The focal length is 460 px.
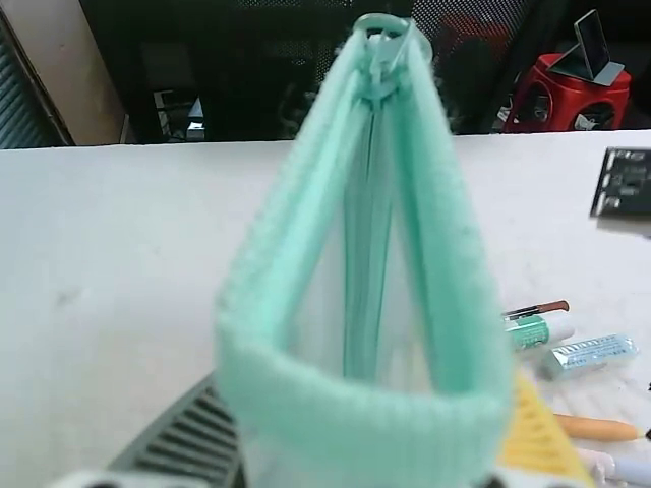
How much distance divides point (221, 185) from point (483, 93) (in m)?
0.386

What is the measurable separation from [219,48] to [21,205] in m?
0.280

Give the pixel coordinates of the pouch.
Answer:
(358, 406)

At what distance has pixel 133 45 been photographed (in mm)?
1211

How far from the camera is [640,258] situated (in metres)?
0.375

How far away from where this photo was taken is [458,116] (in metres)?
0.636

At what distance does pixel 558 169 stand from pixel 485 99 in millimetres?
187

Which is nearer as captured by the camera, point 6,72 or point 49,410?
point 49,410

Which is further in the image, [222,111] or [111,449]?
[222,111]

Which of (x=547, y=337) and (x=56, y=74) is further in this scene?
(x=56, y=74)

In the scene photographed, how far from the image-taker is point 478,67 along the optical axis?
582mm

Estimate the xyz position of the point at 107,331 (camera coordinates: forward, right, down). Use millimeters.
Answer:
(304, -144, 58)

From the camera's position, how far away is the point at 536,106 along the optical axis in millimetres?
1829

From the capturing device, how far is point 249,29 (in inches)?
20.34

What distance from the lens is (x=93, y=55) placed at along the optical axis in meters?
1.130

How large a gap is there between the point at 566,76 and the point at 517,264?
159.7 centimetres

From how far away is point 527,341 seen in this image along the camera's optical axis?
0.968 ft

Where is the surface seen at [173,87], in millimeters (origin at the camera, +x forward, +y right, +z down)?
(1337, -440, -451)
